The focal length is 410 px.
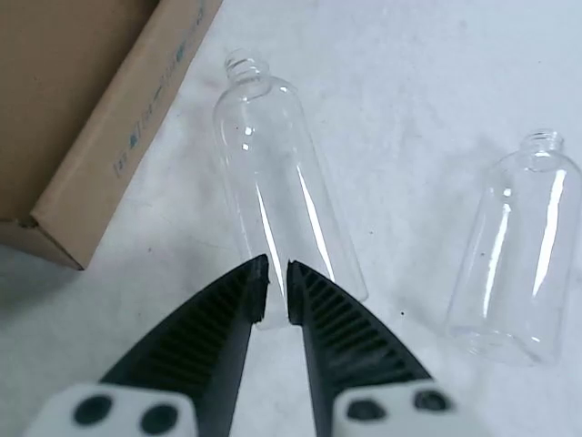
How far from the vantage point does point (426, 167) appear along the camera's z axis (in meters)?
0.218

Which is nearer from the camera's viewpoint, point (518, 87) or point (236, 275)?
point (236, 275)

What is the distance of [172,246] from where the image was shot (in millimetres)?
171

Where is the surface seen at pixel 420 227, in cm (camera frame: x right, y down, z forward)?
(6.1, 0.4, 20.5)

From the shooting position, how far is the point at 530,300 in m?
0.207

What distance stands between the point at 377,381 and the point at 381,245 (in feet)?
0.383

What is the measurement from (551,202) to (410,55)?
0.376ft

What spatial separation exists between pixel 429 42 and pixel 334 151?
0.341ft

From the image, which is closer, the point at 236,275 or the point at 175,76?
the point at 236,275

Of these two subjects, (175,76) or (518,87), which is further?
(518,87)

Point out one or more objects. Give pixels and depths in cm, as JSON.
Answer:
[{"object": "bottles", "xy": [286, 200], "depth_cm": 19.1}]

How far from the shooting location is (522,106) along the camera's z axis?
0.252 metres

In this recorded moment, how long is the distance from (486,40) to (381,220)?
15.2 cm

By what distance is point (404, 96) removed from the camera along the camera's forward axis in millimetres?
229

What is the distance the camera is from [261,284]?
0.131 meters

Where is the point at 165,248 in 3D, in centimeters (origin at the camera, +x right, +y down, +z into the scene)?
(-5.5, 1.2, 17.0)

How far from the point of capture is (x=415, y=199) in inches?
8.24

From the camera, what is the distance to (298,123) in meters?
0.205
